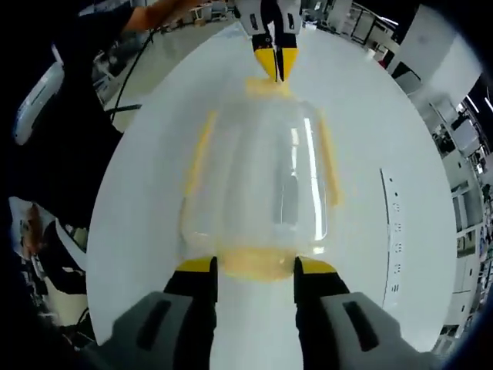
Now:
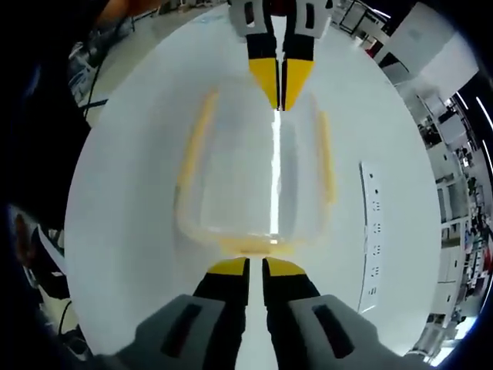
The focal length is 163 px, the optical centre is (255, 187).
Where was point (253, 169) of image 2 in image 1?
[291, 172]
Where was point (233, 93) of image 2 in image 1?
[268, 105]
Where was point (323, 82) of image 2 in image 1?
[344, 95]
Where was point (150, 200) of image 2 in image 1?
[195, 196]
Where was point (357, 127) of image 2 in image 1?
[376, 136]
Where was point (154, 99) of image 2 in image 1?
[193, 106]
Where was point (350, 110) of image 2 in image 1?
[369, 121]
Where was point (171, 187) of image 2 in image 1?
[216, 185]
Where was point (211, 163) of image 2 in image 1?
[254, 165]
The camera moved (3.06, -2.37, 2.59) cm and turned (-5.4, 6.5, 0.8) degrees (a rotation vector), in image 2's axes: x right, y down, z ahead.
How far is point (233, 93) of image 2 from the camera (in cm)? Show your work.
In image 1: (268, 105)
Lens distortion: too large to triangulate
Depth by eye ≈ 26.6 cm
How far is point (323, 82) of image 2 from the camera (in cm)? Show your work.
In image 1: (344, 95)
Lens distortion: too large to triangulate
Depth by eye ≈ 34.2 cm
